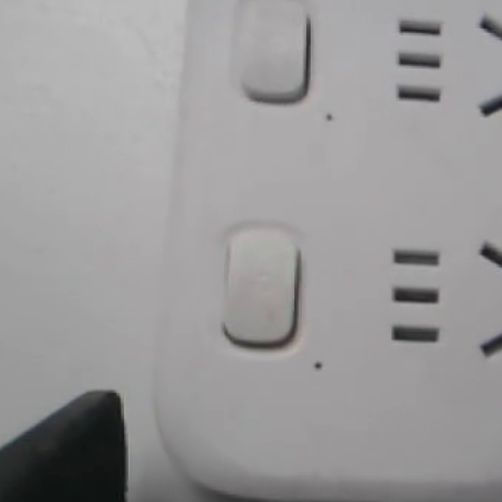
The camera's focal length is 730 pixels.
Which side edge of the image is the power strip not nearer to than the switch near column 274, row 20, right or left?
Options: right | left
left
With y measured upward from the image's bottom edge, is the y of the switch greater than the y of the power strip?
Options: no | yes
yes
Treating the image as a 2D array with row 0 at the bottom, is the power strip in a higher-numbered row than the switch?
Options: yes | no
no
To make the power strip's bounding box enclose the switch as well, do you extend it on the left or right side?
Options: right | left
left
